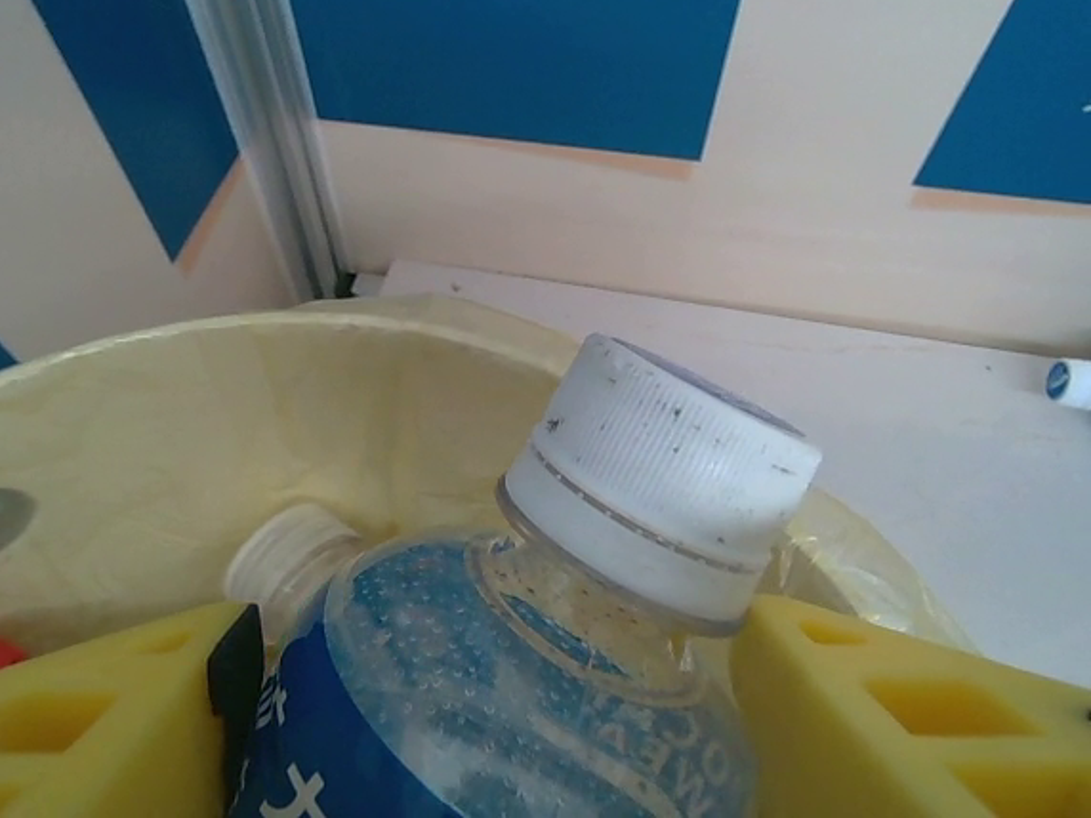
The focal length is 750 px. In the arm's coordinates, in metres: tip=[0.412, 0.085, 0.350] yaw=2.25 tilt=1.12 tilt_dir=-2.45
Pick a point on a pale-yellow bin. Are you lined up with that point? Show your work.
Pale-yellow bin: pixel (157, 370)
Spot straight below the gripper: (494, 638)
Error right in the picture ≈ -0.083 m
Error up in the picture ≈ 0.081 m
Picture right, in the arm's axes = (cos(yaw), sin(yaw)) = (cos(2.25), sin(2.25)) = (-0.628, 0.778)
Picture up, in the arm's axes = (-sin(yaw), cos(yaw)) = (-0.778, -0.628)
Move = error right · picture right + error up · picture up = -0.083 · (-0.628, 0.778) + 0.081 · (-0.778, -0.628) = (-0.011, -0.115) m
New position = tip + move = (0.412, 0.085) + (-0.011, -0.115) = (0.401, -0.030) m
Distance to move = √((-0.011)² + (-0.115)²) = 0.116 m
Lined up (within 0.02 m)? 0.116 ≥ 0.02, so no
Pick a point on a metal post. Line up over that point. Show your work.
Metal post: pixel (262, 92)
Spot straight below the gripper: (494, 638)
Error right in the picture ≈ -0.144 m
Error up in the picture ≈ 0.386 m
Picture right, in the arm's axes = (cos(yaw), sin(yaw)) = (cos(2.25), sin(2.25)) = (-0.628, 0.778)
Picture up, in the arm's axes = (-sin(yaw), cos(yaw)) = (-0.778, -0.628)
Move = error right · picture right + error up · picture up = -0.144 · (-0.628, 0.778) + 0.386 · (-0.778, -0.628) = (-0.210, -0.354) m
New position = tip + move = (0.412, 0.085) + (-0.210, -0.354) = (0.202, -0.269) m
Distance to move = √((-0.210)² + (-0.354)²) = 0.412 m
Lined up before moving (within 0.02 m)? 0.412 ≥ 0.02, so no
